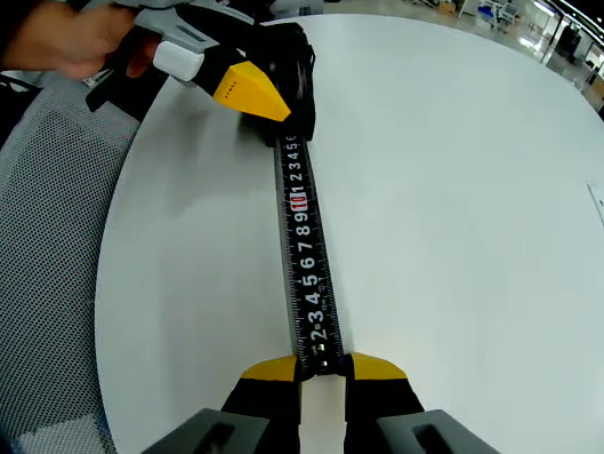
[request] Calculate the distance from pixel (484, 366) to pixel (220, 287). Give it in cm. A rough figure will do.
[reply] Approx. 18 cm
[request] Which is nearer in depth, pixel (493, 212) or pixel (241, 120)?
[reply] Pixel (493, 212)
[request] Need depth of pixel (357, 125) from the camera. Give it in cm. A rough figure will do.
[reply] Approx. 18 cm
[request] hey which is further back, pixel (337, 117) or pixel (220, 287)
[reply] Pixel (337, 117)
